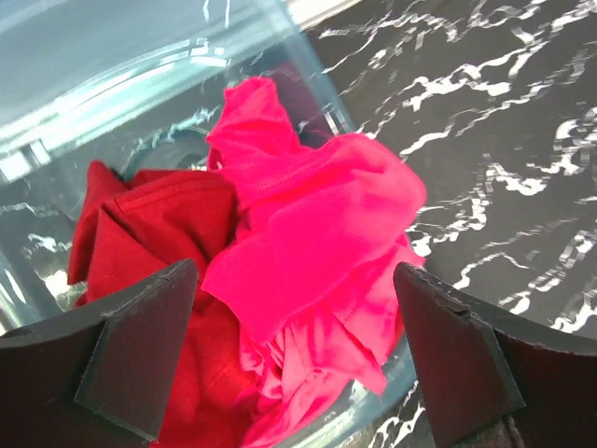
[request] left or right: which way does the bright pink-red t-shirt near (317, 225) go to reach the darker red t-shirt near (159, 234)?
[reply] Left
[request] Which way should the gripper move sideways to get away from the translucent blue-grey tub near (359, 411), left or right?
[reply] Left
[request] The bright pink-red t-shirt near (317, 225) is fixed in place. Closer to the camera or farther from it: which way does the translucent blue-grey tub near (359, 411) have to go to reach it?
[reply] Closer
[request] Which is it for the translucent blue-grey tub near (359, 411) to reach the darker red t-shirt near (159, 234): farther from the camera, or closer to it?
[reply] Closer
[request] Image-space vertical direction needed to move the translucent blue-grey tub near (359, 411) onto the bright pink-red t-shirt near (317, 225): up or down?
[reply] Up
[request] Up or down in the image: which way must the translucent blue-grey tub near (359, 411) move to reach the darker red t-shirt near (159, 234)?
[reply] Up
